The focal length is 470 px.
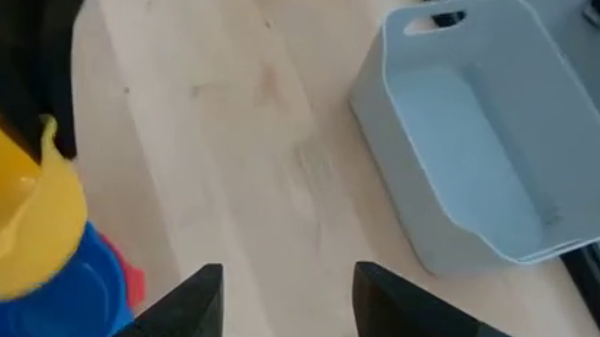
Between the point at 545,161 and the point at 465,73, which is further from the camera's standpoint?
the point at 465,73

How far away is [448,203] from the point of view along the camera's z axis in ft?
1.294

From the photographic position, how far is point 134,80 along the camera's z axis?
353 mm

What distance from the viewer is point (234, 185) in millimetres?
343

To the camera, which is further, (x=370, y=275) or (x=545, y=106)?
(x=545, y=106)

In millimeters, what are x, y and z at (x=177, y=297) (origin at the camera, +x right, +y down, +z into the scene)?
(-22, 23, 81)

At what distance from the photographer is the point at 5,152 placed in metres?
0.197

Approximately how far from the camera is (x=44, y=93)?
0.172m

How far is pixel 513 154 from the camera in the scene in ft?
1.404

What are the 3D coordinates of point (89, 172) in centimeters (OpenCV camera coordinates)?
(-14.7, 0.3, 31.2)

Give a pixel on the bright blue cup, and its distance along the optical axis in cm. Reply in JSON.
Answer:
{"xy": [58, 301], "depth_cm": 26.1}

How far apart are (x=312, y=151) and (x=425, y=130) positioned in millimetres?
106

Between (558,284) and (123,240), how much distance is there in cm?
34.1

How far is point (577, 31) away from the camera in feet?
6.708

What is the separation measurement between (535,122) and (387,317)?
366mm

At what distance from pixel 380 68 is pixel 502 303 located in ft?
0.661

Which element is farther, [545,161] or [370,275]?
[545,161]

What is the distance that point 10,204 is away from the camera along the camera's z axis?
207 millimetres
